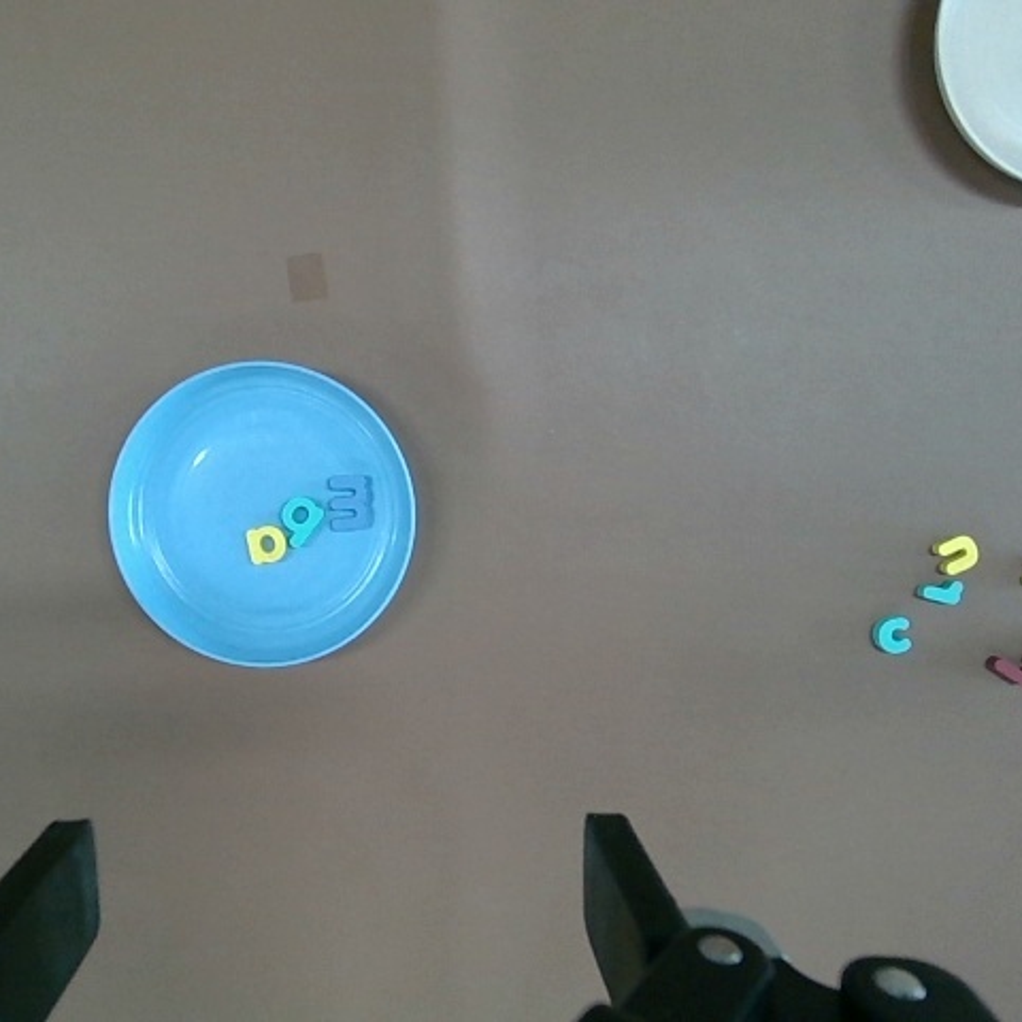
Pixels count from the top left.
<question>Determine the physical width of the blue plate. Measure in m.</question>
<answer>0.197 m</answer>
